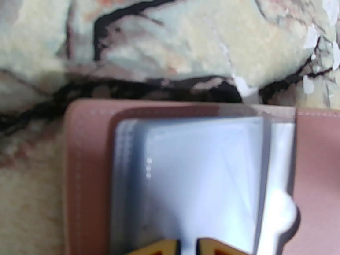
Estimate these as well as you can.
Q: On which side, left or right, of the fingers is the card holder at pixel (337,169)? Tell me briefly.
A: I'm going with right.
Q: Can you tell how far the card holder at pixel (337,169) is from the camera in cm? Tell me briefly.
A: Somewhere near 12.2 cm.
